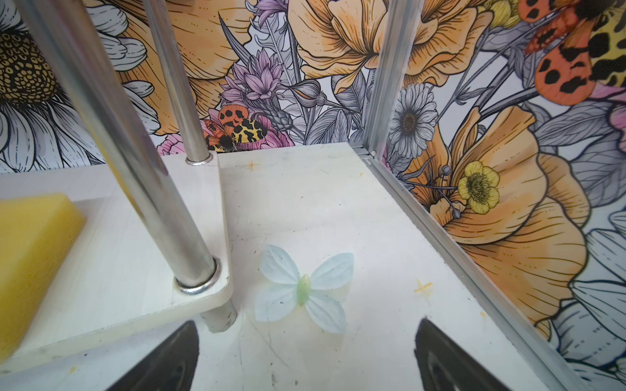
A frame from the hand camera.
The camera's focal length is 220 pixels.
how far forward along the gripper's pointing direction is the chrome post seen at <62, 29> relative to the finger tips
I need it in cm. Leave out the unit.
1.6
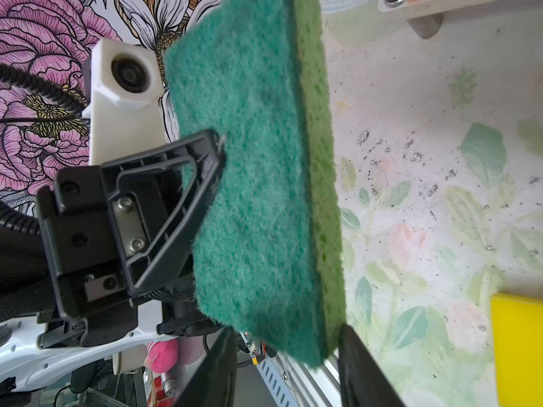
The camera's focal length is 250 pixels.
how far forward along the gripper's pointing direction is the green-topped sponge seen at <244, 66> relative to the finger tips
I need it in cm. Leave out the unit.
2.4
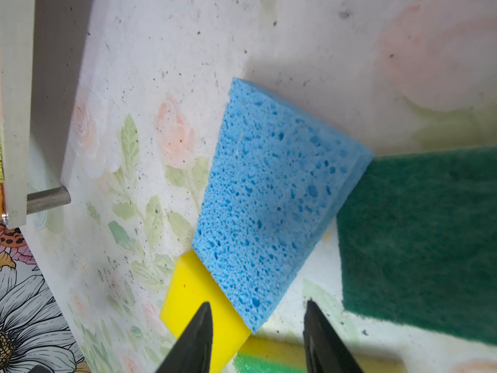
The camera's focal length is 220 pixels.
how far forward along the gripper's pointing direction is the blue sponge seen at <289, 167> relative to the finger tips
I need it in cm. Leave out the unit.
3.1
